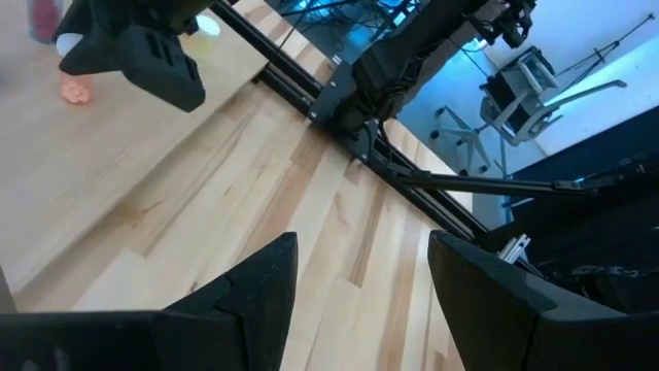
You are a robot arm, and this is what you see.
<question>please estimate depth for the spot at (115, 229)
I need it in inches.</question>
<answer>roughly 12.2 inches</answer>
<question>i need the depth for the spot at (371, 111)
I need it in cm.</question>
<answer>roughly 52.0 centimeters</answer>
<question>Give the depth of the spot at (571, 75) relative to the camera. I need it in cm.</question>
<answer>roughly 335.8 centimeters</answer>
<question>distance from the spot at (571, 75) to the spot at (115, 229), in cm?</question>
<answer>roughly 420.3 centimeters</answer>
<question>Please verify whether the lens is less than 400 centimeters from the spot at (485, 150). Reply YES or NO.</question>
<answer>YES</answer>
